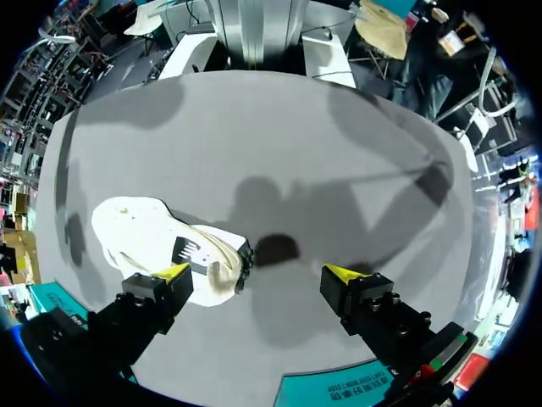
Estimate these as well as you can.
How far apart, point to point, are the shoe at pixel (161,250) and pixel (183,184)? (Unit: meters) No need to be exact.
0.12
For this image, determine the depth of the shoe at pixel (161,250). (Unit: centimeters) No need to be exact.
18
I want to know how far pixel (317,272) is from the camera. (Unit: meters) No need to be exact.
0.26
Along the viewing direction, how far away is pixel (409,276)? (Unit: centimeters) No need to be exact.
26
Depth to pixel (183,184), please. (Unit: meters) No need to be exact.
0.27
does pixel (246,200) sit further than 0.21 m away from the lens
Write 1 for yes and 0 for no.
1
